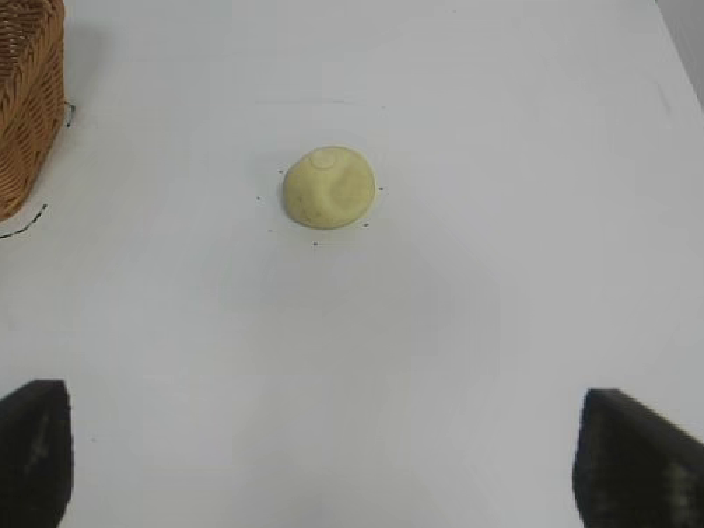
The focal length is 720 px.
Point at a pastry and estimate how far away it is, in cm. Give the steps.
Location: (331, 186)
Endpoints: (282, 187), (377, 187)
Span in the image = 377 − 282 = 95 px
Actual span ≈ 6.7 cm
Depth = focal length × actual span ÷ span in the image = 720 × 6.7 ÷ 95 = 50.8 cm
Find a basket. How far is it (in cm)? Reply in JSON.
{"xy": [0, 137], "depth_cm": 46.2}
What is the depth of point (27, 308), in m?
0.451
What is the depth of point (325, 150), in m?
0.494
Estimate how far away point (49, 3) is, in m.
0.554
